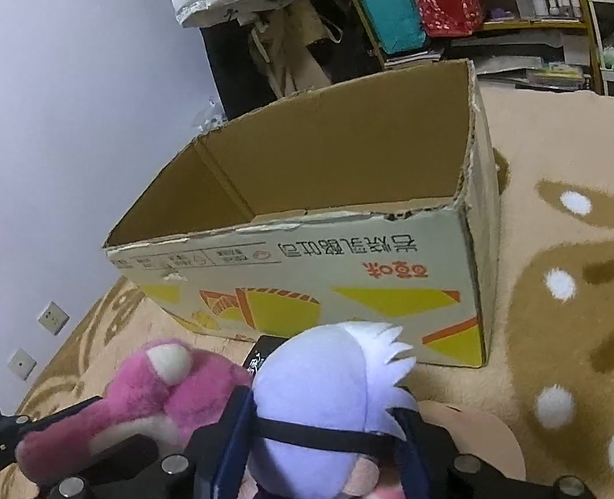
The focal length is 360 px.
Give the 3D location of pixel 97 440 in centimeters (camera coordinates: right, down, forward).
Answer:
(-8.6, 7.3, 11.3)

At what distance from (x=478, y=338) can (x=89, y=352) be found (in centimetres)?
43.9

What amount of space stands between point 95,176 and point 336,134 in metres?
1.106

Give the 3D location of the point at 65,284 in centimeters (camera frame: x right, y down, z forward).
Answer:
(-82.6, 8.9, 103.3)

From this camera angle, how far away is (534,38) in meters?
0.774

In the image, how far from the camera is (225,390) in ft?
0.473

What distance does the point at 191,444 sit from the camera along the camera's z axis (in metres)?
0.083

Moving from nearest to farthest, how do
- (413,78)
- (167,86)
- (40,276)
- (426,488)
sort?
(426,488) < (413,78) < (40,276) < (167,86)

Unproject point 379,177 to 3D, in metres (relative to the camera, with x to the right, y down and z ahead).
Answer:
(0.056, -0.058, 0.279)

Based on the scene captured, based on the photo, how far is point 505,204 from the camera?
0.244 m

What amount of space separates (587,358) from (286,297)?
0.163 meters

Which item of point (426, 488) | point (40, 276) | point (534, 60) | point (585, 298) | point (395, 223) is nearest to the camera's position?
point (426, 488)

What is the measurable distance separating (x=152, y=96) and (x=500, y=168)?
4.021ft

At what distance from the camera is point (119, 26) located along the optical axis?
0.998 m

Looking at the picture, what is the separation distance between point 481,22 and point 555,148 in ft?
2.622

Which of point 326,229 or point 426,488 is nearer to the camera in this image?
point 426,488

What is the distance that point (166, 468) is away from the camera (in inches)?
2.79

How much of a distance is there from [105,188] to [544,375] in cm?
128.3

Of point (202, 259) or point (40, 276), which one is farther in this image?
point (40, 276)

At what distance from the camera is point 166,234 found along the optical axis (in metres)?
0.288

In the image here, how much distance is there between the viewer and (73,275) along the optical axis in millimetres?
1053

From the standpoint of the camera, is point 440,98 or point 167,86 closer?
point 440,98

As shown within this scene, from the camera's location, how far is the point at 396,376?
0.334 feet
